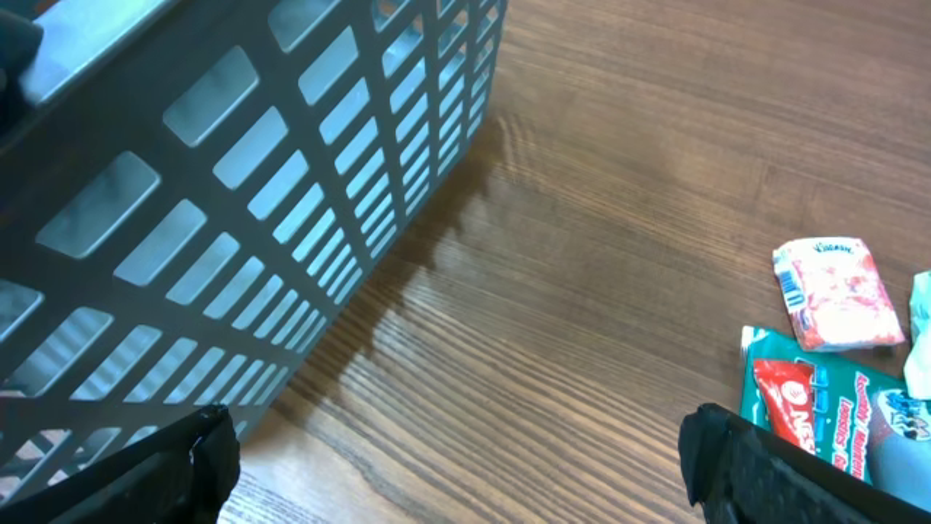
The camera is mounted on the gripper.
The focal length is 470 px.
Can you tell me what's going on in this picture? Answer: Two black gripper tips reach in over a brown wood-grain surface, with a dark slotted plastic basket on the left and some small, colorful packaged items on the right.
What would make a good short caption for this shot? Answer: Slotted basket and colorful packets on wood
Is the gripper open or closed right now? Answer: It's open, with its two tips spread wide apart.
Distance, please: fingertips to the pink packet at [834, 291]. Tell me briefly. Answer: Estimated at 12.7 inches.
